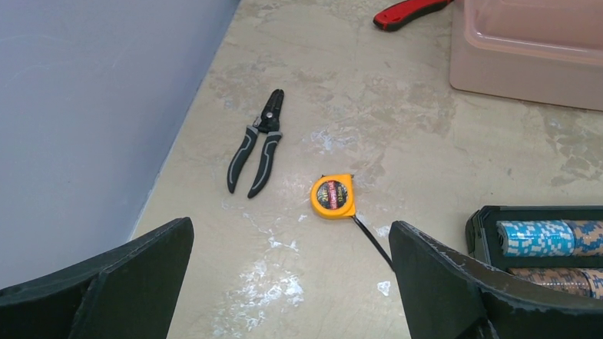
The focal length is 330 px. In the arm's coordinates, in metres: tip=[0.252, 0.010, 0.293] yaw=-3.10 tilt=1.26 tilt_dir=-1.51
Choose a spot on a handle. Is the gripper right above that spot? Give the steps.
Handle: pixel (274, 135)
Going straight down, the gripper lands at: (316, 286)
Offset right in the image ≈ -0.059 m
Offset up in the image ≈ 0.206 m
Image right, in the arm's axes = (cos(yaw), sin(yaw)) = (cos(-3.10), sin(-3.10)) = (-0.999, -0.042)
Image up, in the arm's axes = (-sin(yaw), cos(yaw)) = (0.042, -0.999)
Move = offset right × image right + offset up × image up = -0.059 × (-0.999, -0.042) + 0.206 × (0.042, -0.999) = (0.068, -0.203) m
Target = tip + move = (0.252, 0.010) + (0.068, -0.203) = (0.320, -0.193) m
Distance to move = √(0.068² + (-0.203)²) = 0.214 m
Lined up (within 0.02 m)? 0.214 ≥ 0.02, so no
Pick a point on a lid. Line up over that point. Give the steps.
Lid: pixel (554, 21)
Going straight down, the gripper lands at: (316, 286)
Offset right in the image ≈ 0.267 m
Offset up in the image ≈ 0.255 m
Image right, in the arm's axes = (cos(yaw), sin(yaw)) = (cos(-3.10), sin(-3.10)) = (-0.999, -0.042)
Image up, in the arm's axes = (-sin(yaw), cos(yaw)) = (0.042, -0.999)
Move = offset right × image right + offset up × image up = 0.267 × (-0.999, -0.042) + 0.255 × (0.042, -0.999) = (-0.256, -0.266) m
Target = tip + move = (0.252, 0.010) + (-0.256, -0.266) = (-0.004, -0.256) m
Distance to move = √((-0.256)² + (-0.266)²) = 0.369 m
Lined up before the move (within 0.02 m)? 0.369 ≥ 0.02, so no
